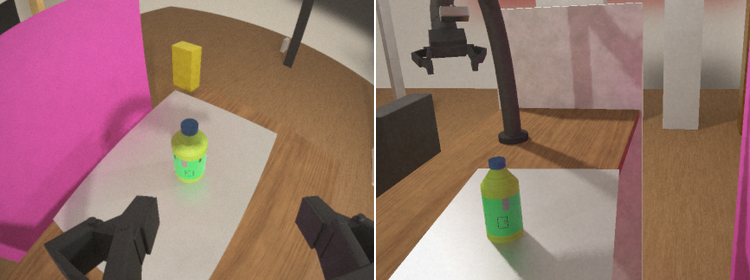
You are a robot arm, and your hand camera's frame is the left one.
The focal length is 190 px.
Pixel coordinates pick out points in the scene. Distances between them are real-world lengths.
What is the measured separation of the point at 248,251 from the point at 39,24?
30.99 inches

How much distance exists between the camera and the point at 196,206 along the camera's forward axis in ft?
1.22

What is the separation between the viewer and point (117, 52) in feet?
2.13

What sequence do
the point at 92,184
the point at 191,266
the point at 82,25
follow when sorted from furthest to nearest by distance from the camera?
the point at 82,25 → the point at 92,184 → the point at 191,266

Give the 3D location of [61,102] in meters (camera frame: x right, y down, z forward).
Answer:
(-0.453, -0.139, 0.562)

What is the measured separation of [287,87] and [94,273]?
8.134ft

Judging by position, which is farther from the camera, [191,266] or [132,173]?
[132,173]

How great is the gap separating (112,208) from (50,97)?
451 millimetres

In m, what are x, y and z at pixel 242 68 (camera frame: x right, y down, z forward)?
(0.721, -0.947, 2.279)

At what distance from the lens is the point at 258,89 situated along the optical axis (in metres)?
1.99

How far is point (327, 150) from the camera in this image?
56.75 inches

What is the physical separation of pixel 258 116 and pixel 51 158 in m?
0.78

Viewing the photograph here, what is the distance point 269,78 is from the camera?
216.6 centimetres

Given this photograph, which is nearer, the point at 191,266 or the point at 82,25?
the point at 191,266

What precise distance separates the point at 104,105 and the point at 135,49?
270mm

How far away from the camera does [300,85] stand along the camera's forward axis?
2.12 meters

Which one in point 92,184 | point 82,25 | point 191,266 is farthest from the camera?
point 82,25

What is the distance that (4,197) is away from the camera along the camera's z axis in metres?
0.46

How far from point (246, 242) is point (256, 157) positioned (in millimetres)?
214

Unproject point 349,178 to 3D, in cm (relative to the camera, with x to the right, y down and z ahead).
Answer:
(149.8, 34.1, 123.5)

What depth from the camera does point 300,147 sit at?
46.5 cm

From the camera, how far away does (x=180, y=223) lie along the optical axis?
1.149 feet
